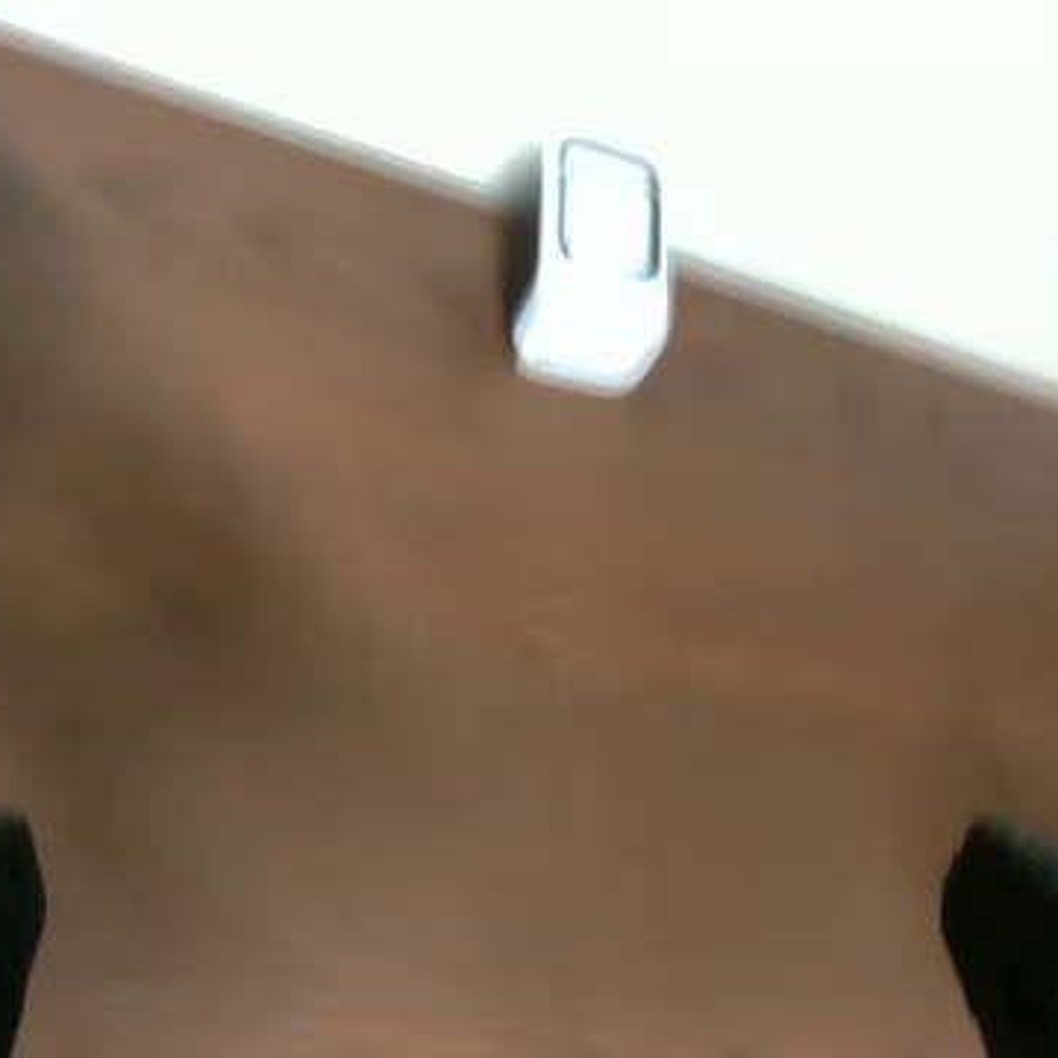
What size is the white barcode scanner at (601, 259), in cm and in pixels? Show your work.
Actual span ~ 14.8 cm
Edge pixels: (580, 388), (620, 153)
Span in the image = sqrt((620 - 580)**2 + (388 - 153)**2) = 238 px
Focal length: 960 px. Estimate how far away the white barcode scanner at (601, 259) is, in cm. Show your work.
Distance = focal length * actual span / span in the image = 960 * 14.8 / 238 = 59.7 cm
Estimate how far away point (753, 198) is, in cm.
67.3
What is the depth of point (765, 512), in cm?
63.7
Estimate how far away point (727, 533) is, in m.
0.613
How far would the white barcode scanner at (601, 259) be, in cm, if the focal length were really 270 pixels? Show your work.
Distance = focal length * actual span / span in the image = 270 * 14.8 / 238 = 16.8 cm
